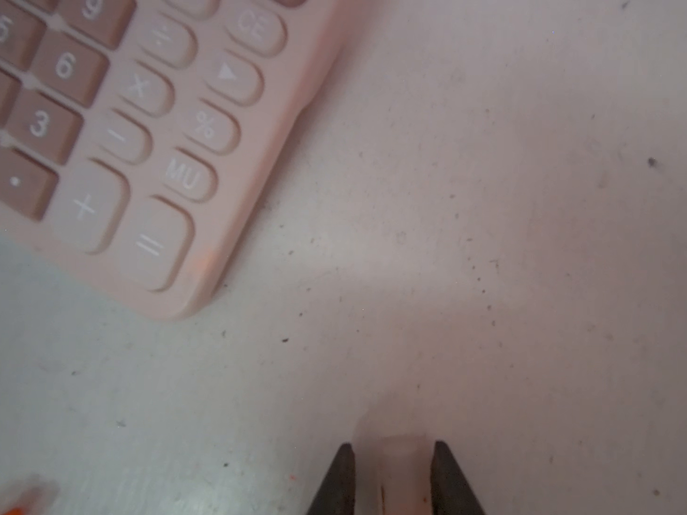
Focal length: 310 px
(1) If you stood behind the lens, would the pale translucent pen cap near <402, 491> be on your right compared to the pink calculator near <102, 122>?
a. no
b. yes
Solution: b. yes
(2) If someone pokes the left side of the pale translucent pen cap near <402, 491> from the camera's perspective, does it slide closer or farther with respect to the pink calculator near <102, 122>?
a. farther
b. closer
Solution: a. farther
